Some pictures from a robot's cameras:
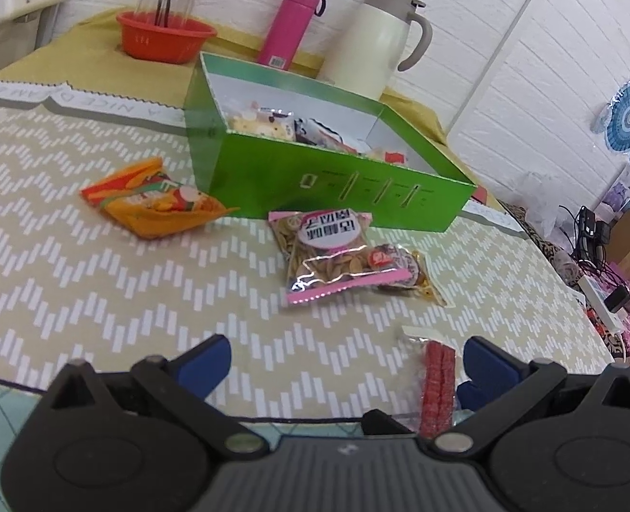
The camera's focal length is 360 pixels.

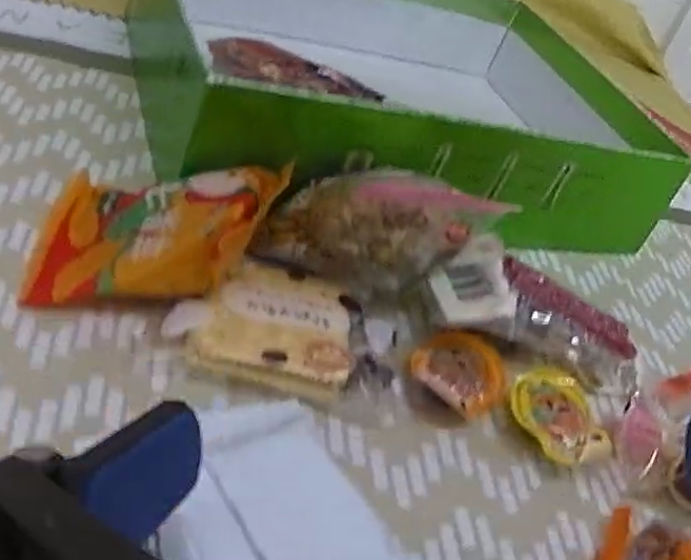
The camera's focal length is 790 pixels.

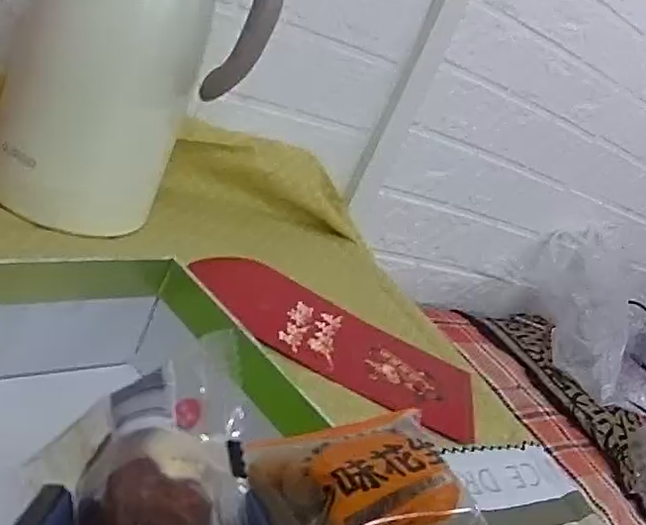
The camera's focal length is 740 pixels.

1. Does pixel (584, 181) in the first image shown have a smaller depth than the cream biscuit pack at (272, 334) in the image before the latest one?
no
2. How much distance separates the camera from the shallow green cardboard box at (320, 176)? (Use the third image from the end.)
around 268 mm
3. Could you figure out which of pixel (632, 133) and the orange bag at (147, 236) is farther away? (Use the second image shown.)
pixel (632, 133)
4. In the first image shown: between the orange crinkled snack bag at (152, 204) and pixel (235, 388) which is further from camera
the orange crinkled snack bag at (152, 204)
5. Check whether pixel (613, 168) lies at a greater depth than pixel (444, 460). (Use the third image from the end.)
yes
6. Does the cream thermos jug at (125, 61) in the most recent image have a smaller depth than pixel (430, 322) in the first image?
no
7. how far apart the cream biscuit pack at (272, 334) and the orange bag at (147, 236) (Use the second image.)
around 56 mm
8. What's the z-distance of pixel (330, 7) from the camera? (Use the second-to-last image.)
around 495 mm
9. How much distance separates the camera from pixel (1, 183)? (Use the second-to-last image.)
around 298 mm
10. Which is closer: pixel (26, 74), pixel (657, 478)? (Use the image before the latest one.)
pixel (657, 478)
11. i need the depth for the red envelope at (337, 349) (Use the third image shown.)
around 508 mm
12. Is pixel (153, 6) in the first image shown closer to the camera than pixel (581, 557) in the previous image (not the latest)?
no
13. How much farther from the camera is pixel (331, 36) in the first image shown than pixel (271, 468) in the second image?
418 mm
